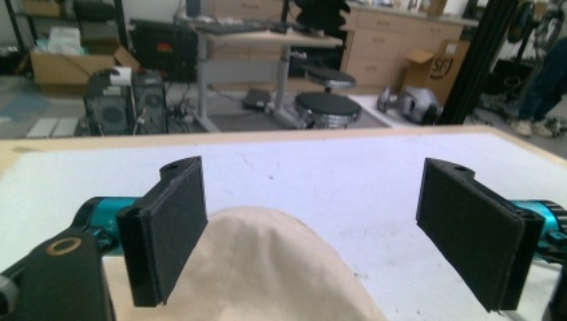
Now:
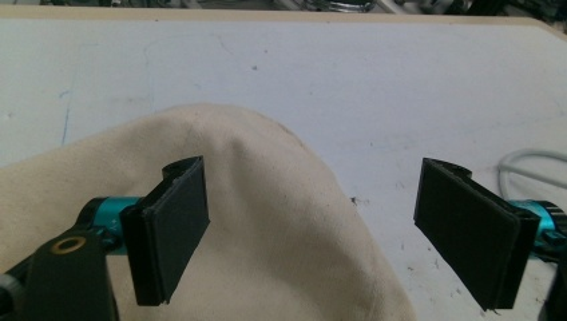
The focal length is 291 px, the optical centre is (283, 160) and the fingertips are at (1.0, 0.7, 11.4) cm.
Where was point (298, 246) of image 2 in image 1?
[318, 302]
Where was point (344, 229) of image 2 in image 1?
[348, 288]
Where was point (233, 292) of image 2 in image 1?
out of view
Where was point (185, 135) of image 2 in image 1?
[239, 227]
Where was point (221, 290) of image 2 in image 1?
out of view
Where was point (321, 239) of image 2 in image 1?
[333, 294]
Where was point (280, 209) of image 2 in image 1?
[303, 274]
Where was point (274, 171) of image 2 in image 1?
[298, 249]
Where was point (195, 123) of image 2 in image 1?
[245, 219]
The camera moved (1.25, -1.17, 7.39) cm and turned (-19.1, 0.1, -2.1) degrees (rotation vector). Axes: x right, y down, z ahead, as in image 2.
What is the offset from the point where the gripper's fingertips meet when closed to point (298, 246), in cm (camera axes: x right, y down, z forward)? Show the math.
Match in image 1: (318, 302)
Lens distortion: small
Without the rotation = (318, 302) rotated by (19.1, -0.1, 2.1) degrees = (311, 196)
Disparity in y = 196 - 246 = -50 px
Pixels from centre = 196 - 160 = 36 px
Depth = (focal length · move down - pixels from centre · move ahead) / disparity = (291 · (-1.17) - 36 · 7.39) / (-50) = (-340.47 - 266.04) / (-50) = -606.51 / (-50) = 12.1 cm
Right of the camera = (x - centre x) · depth / focal length = (298 - 283) · 12.1 / 291 = 0.6 cm
Down from the camera = (y - centre y) · depth / focal length = (246 - 160) · 12.1 / 291 = 3.6 cm
Offset = (right, down, depth) - fingertips = (0.6, 3.6, 12.1) - (1.0, 0.7, 11.4) = (-0.4, 2.9, 0.7) cm
If I closed now, would that point be between the fingertips? no
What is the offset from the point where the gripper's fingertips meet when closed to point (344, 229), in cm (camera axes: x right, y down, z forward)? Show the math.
Match in image 1: (348, 288)
Lens distortion: small
Without the rotation = (348, 288) rotated by (19.1, -0.1, 2.1) degrees = (339, 186)
Disparity in y = 186 - 229 = -43 px
Pixels from centre = 186 - 160 = 26 px
Depth = (focal length · move down - pixels from centre · move ahead) / disparity = (291 · (-1.17) - 26 · 7.39) / (-43) = (-340.47 - 192.14) / (-43) = -532.61 / (-43) = 12.4 cm
Right of the camera = (x - centre x) · depth / focal length = (344 - 283) · 12.4 / 291 = 2.6 cm
Down from the camera = (y - centre y) · depth / focal length = (229 - 160) · 12.4 / 291 = 2.9 cm
Offset = (right, down, depth) - fingertips = (2.6, 2.9, 12.4) - (1.0, 0.7, 11.4) = (1.6, 2.2, 1.0) cm
If I closed now, would that point be between the fingertips? no
